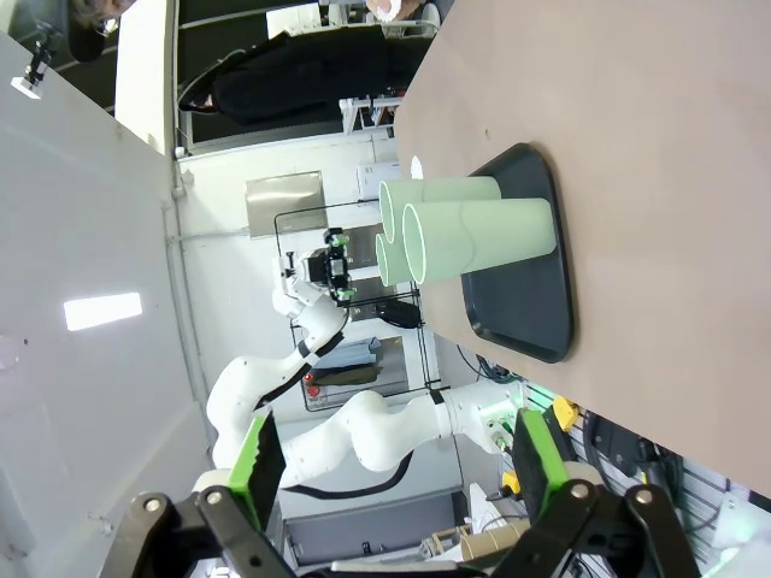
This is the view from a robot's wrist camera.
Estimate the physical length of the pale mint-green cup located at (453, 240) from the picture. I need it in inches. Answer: It's about 6.5 inches long.
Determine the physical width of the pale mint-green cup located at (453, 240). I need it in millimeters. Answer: About 70 millimeters.
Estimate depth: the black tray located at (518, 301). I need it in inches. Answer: It's 23.0 inches away.
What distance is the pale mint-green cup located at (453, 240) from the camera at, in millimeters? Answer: Looks like 421 millimeters.
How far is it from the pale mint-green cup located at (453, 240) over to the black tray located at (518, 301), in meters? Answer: 0.207 meters
